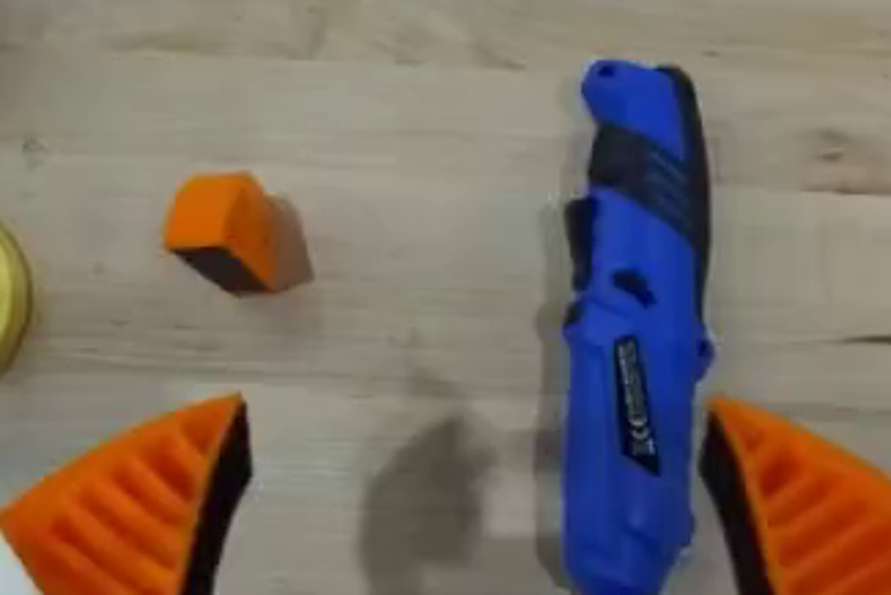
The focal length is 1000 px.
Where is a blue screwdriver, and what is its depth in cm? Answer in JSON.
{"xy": [642, 212], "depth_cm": 36.6}
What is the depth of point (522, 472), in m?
0.395
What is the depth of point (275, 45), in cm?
41.7
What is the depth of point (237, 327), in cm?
40.4
